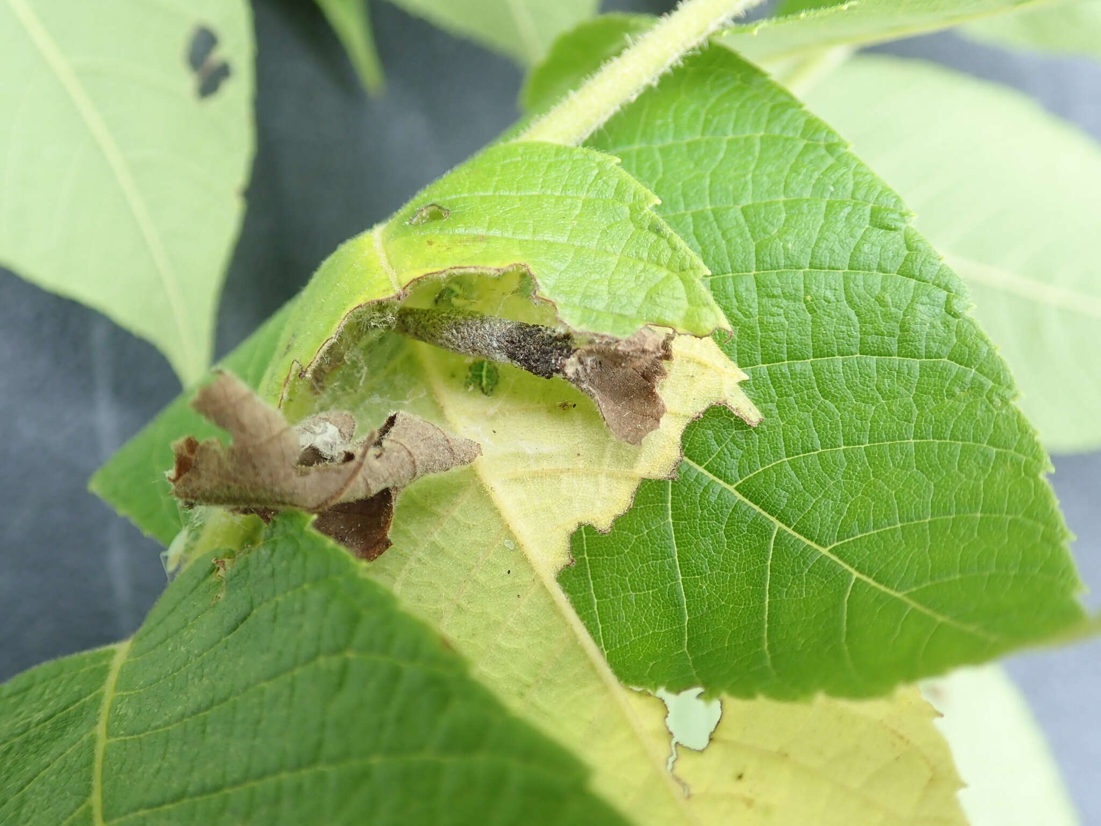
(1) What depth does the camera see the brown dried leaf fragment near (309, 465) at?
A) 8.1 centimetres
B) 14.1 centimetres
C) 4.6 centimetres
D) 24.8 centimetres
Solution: A)
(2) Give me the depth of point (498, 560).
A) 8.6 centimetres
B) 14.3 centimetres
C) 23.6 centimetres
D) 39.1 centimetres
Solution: A)
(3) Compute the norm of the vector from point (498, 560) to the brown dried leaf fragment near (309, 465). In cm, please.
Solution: 1.7 centimetres
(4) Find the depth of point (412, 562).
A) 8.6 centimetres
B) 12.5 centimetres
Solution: A)
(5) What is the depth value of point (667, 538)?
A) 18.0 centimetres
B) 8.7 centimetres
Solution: B)
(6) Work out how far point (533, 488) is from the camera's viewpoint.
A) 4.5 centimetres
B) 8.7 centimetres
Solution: B)
